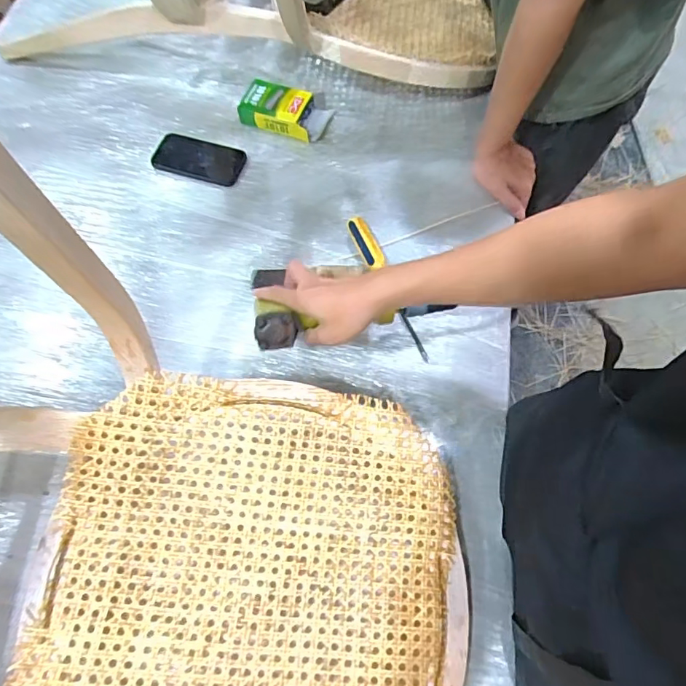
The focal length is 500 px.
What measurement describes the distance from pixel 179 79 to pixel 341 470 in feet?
2.442

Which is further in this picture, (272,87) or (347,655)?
(272,87)

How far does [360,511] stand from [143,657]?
0.252 metres

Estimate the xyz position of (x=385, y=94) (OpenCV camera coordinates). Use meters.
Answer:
(0.074, -0.431, 0.862)

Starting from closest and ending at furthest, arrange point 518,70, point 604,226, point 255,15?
1. point 604,226
2. point 518,70
3. point 255,15

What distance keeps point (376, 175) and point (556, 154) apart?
30.5 centimetres

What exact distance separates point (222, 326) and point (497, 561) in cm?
46.4

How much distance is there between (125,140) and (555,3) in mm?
659

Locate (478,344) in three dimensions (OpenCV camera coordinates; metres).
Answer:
(0.191, 0.002, 0.700)

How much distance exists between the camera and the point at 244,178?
79.9 cm

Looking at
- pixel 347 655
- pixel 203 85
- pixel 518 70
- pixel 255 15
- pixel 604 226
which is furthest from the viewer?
pixel 203 85

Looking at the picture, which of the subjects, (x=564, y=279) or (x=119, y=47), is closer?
(x=564, y=279)

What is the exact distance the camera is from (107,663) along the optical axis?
470 mm

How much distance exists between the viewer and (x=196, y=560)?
51.6cm

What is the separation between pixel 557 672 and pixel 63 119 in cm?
102.0

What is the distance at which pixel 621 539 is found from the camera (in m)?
0.319

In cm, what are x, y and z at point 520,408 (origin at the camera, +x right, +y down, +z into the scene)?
(22.7, 8.4, 63.7)

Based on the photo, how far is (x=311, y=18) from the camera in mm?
748

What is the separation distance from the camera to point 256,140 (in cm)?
83.0

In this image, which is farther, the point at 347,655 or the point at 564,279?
the point at 347,655

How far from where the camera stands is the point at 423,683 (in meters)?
0.506

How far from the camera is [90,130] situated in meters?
0.833

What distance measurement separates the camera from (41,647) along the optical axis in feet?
1.534
